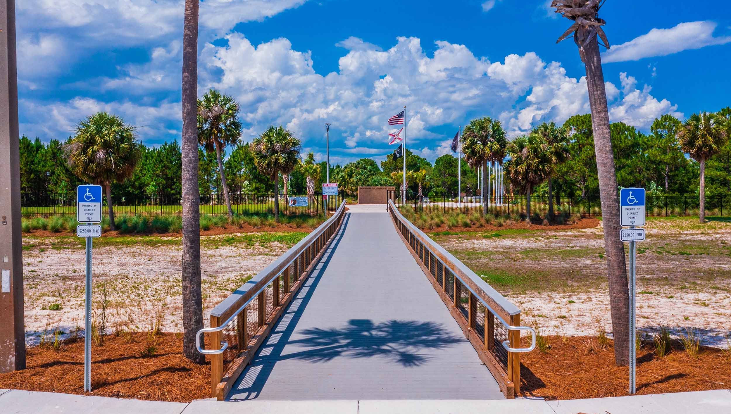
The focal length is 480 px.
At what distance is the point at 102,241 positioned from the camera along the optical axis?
87.3 ft

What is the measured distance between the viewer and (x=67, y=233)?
30.1 m

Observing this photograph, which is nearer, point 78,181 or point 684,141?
point 684,141

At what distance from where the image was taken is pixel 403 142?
44125 mm

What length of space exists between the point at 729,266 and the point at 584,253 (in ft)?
17.0

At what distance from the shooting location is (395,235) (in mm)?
23516

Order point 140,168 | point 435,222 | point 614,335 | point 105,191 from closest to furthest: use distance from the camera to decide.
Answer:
point 614,335 → point 435,222 → point 105,191 → point 140,168

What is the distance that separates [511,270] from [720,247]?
46.8 ft

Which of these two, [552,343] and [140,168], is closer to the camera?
[552,343]

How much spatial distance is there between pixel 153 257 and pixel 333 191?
2190 centimetres

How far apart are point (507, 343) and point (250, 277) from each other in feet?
34.1

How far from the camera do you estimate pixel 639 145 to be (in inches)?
2012

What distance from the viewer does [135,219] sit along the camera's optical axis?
3238 cm

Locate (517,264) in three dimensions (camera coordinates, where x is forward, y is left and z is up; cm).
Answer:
(1758, -554, -209)

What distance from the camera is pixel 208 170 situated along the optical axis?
67.9m

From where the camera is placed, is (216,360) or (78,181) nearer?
(216,360)

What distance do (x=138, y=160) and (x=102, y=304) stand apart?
2340 cm

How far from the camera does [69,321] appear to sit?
8.95 m

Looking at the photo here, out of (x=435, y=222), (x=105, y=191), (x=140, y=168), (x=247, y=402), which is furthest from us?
(x=140, y=168)

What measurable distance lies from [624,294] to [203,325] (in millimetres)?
6225

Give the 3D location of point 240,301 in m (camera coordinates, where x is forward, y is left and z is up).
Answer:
(5.66, 1.47, -1.11)

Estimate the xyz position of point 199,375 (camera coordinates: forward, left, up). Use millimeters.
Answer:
(5707, 1964, -1999)

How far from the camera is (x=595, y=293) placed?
1229 cm
